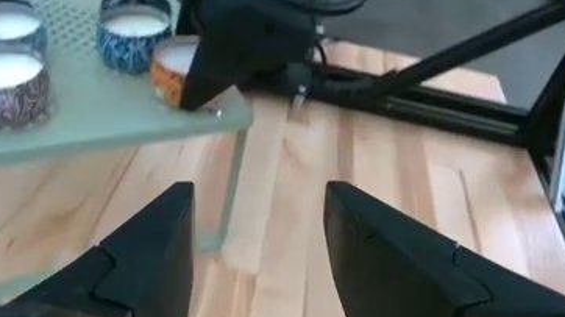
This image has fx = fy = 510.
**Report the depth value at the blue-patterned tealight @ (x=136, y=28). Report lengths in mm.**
405 millimeters or so.

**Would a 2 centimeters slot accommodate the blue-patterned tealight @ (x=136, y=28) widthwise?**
No.

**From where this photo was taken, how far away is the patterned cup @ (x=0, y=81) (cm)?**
The patterned cup @ (x=0, y=81) sits about 32.9 centimeters away.

